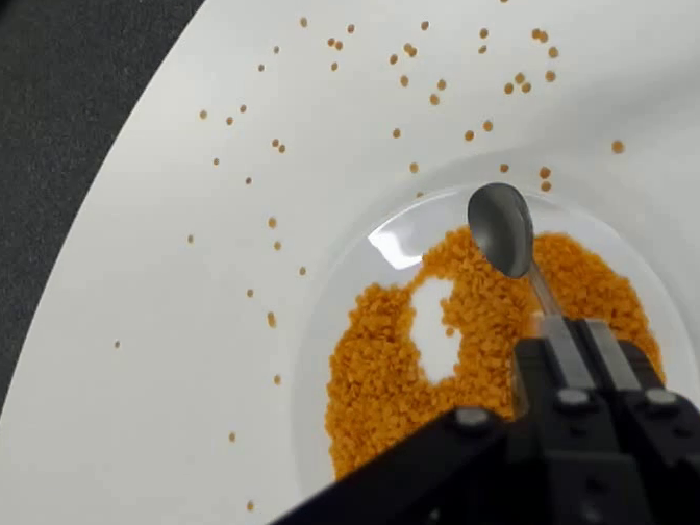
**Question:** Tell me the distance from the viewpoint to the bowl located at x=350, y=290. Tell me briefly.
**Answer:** Roughly 33.9 centimeters from the viewpoint.

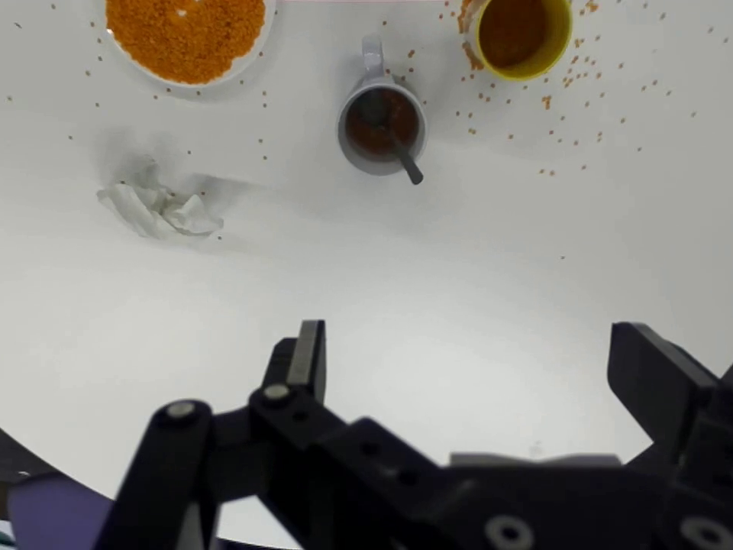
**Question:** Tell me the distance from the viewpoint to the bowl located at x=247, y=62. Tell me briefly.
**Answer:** Roughly 54.9 centimeters from the viewpoint.

